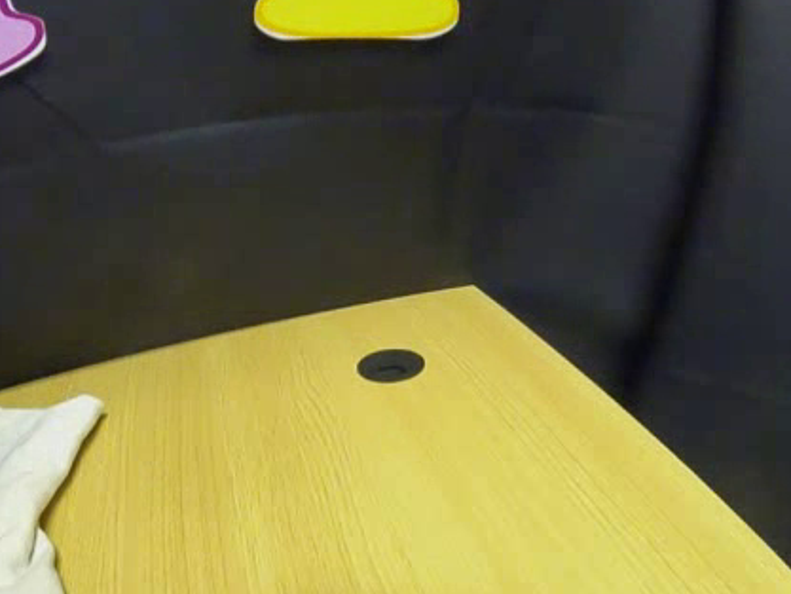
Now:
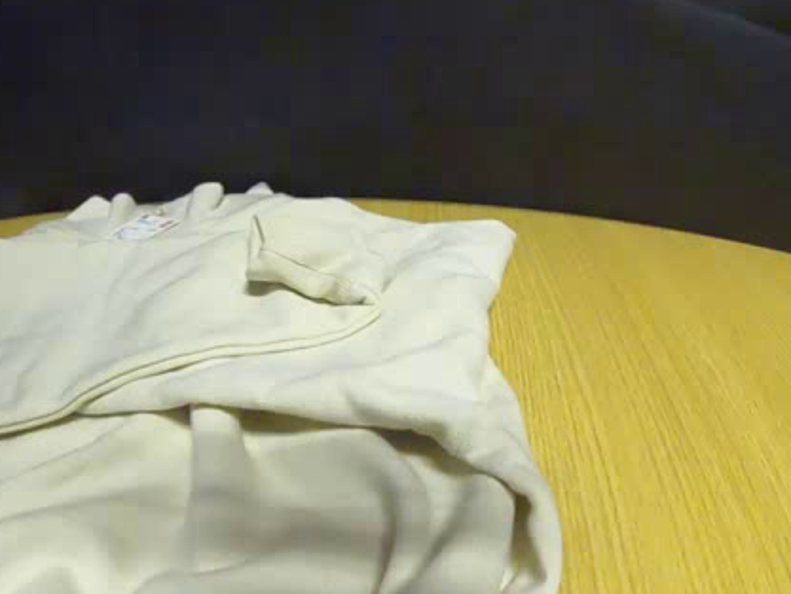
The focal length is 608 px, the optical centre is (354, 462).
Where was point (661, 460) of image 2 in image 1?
[154, 577]
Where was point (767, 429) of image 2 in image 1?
[260, 520]
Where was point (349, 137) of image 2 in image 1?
out of view
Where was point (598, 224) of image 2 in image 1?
[191, 350]
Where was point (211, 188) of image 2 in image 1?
out of view
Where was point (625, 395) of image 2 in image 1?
[144, 529]
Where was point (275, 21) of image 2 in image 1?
out of view
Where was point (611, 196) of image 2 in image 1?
[195, 322]
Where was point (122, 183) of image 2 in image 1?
out of view
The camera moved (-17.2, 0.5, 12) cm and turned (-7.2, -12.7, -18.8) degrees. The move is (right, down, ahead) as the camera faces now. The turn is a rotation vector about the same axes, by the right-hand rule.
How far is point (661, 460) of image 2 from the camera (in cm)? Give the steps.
In image 1: (154, 577)
Lens distortion: too large to triangulate
Depth ≈ 22.3 cm
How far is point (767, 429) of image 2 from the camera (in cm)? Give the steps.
In image 1: (260, 520)
Lens distortion: too large to triangulate
Depth ≈ 23.7 cm
